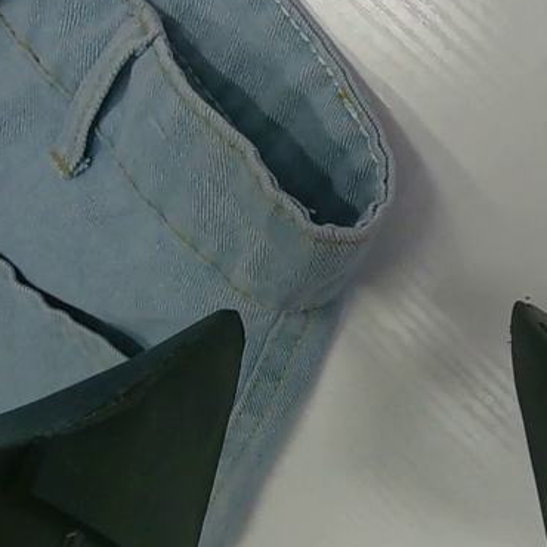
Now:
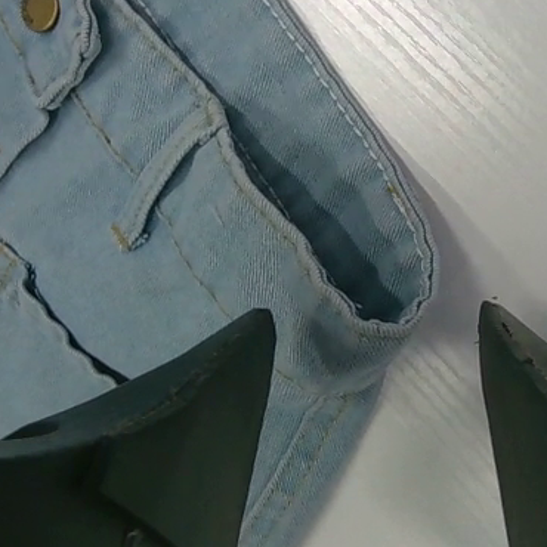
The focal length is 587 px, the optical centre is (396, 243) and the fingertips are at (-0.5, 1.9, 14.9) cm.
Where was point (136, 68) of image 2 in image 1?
out of view
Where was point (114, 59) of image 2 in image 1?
out of view
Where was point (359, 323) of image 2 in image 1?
[314, 227]
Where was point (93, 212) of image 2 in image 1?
[29, 138]
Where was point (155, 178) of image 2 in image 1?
[92, 96]
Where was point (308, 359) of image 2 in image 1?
[265, 273]
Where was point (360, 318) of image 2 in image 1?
[314, 223]
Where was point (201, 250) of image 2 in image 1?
[147, 169]
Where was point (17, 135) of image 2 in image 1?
out of view
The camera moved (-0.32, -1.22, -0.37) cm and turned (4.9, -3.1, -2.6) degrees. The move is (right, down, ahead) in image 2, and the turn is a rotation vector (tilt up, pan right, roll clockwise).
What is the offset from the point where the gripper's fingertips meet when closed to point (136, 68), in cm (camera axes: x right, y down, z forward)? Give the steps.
In image 1: out of view, so can't triangulate
Depth ≈ 19.2 cm
Right of the camera = (x − centre x) × depth ÷ focal length = (136 − 396) × 19.2 ÷ 587 = -8.5 cm
Down from the camera = (y − centre y) × depth ÷ focal length = (68 − 243) × 19.2 ÷ 587 = -5.7 cm
From the fingertips = (right, down, depth) − fingertips = (-8.5, -5.7, 19.2) − (-0.5, 1.9, 14.9) = (-8.0, -7.6, 4.3) cm
Between the fingers? no
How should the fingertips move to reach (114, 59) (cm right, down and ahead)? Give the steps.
In image 1: out of view, so can't triangulate
Depth ≈ 19.1 cm
Right of the camera ≈ -9.3 cm
Down from the camera ≈ -6.1 cm
From the fingertips = (right, down, depth) − fingertips = (-9.3, -6.1, 19.1) − (-0.5, 1.9, 14.9) = (-8.8, -8.0, 4.2) cm
Between the fingers? no
